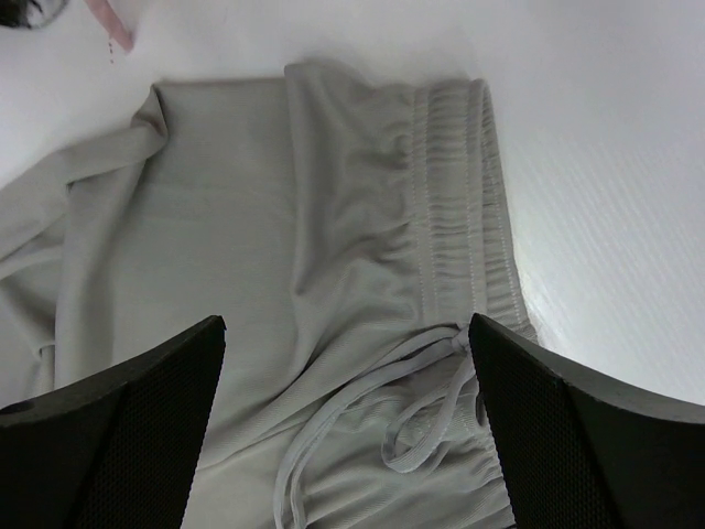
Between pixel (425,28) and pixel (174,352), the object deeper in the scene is pixel (425,28).
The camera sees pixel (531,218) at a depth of 23 centimetres.
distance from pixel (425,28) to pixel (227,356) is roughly 21 centimetres
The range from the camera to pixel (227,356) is 26 centimetres.
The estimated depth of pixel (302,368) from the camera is 25 centimetres.
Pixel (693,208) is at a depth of 22 centimetres.
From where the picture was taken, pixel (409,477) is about 25 centimetres away.
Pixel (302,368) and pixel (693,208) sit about 23 centimetres from each other.
